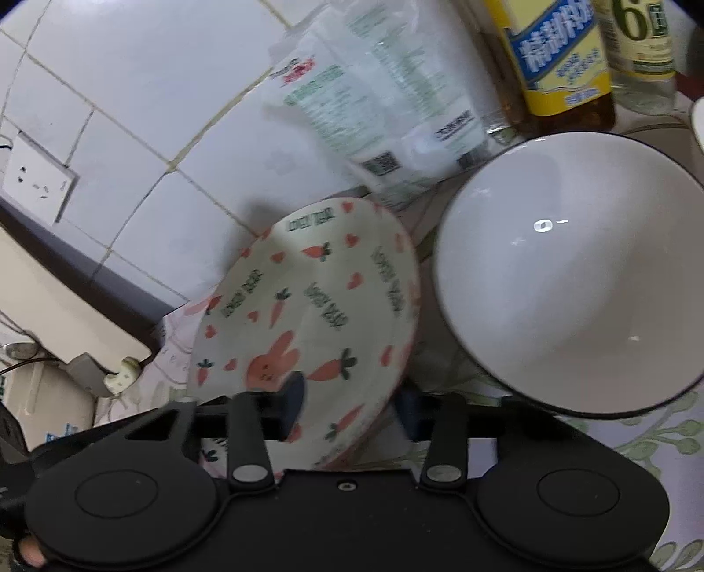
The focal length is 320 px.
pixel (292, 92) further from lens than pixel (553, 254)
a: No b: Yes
b: Yes

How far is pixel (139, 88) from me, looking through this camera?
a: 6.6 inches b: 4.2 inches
a: 6.6 inches

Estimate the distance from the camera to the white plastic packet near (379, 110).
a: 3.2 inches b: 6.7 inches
b: 6.7 inches

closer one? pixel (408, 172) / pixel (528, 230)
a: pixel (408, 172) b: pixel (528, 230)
b: pixel (528, 230)

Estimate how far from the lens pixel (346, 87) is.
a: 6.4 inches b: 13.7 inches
a: 6.4 inches

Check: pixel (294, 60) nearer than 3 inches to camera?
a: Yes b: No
b: No

